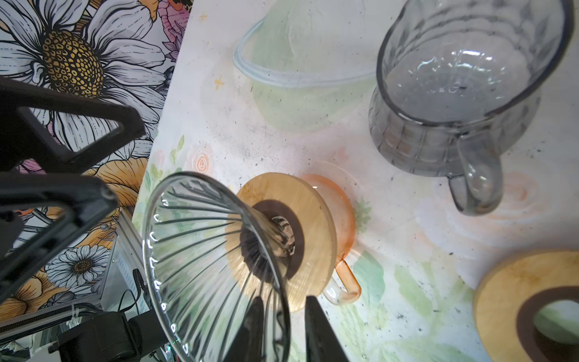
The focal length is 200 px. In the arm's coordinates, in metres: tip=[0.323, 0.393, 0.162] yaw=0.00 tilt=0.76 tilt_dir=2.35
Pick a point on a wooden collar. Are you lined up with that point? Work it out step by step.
Wooden collar: at (275, 194)
Going straight down, the gripper lands at: (321, 276)
Offset right in the picture ≈ -0.036 m
Offset up in the picture ≈ 0.051 m
Picture right, in the arm's axes = (cos(yaw), sin(yaw)) = (cos(0.00), sin(0.00)) = (1.000, 0.000)
Picture up, in the arm's axes = (-sin(yaw), cos(yaw)) = (0.000, 1.000)
Move = offset right × picture right + offset up × picture up = -0.036 × (1.000, 0.000) + 0.051 × (0.000, 1.000) = (-0.036, 0.051) m
Target = tip + move = (0.323, 0.393) + (-0.036, 0.051) = (0.287, 0.444) m
Distance to move = √((-0.036)² + 0.051²) = 0.062 m
Lined up (within 0.02 m)? 0.062 ≥ 0.02, so no
